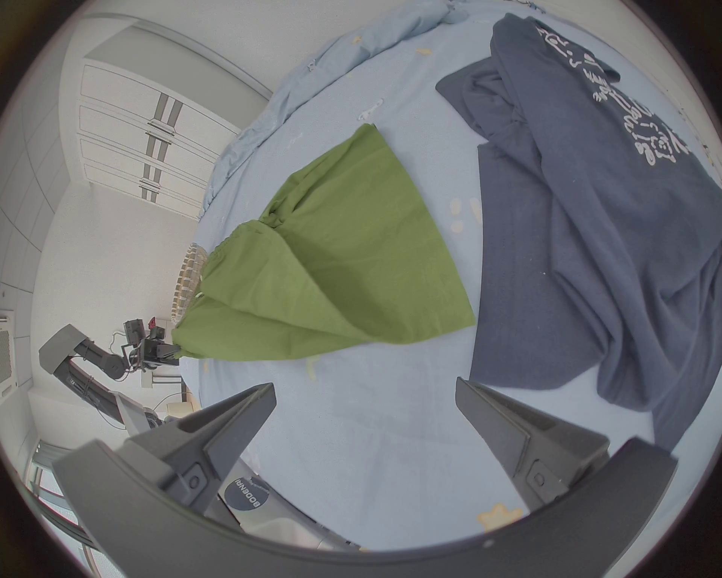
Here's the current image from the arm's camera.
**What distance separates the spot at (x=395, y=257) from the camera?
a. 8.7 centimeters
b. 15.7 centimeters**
b.

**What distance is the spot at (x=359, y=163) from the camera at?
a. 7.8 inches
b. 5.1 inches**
a.

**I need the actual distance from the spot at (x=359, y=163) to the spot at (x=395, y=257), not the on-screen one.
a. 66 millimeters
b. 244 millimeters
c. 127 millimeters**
c.

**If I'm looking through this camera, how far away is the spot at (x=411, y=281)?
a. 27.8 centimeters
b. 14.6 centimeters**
b.

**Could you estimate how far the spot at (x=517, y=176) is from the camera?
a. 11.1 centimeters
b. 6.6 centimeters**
a.

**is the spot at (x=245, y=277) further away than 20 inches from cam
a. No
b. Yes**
a.

